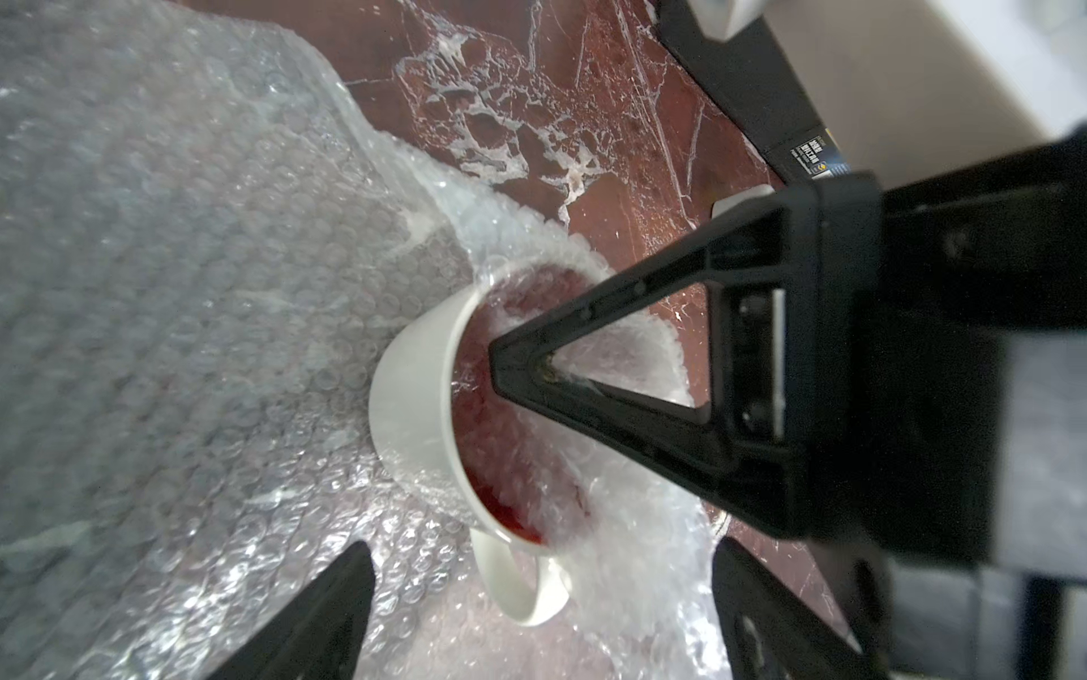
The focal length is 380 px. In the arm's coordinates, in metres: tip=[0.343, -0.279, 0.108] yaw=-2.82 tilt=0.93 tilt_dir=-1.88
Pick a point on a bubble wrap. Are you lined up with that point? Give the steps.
Bubble wrap: pixel (228, 237)
Spot straight below the gripper: (411, 505)
Offset right in the image ≈ -0.076 m
Offset up in the image ≈ 0.095 m
Image right, in the arm's axes = (cos(yaw), sin(yaw)) = (cos(-2.82), sin(-2.82)) = (-0.949, -0.316)
Image up, in the arm's axes = (-sin(yaw), cos(yaw)) = (0.316, -0.949)
Move = offset right * image right + offset up * image up = -0.076 * (-0.949, -0.316) + 0.095 * (0.316, -0.949) = (0.102, -0.066) m
New position = tip + move = (0.343, -0.279) + (0.102, -0.066) = (0.445, -0.345) m
Length of the move = sqrt(0.102^2 + (-0.066)^2) = 0.121 m
Lined up (within 0.02 m)? 0.121 >= 0.02, so no
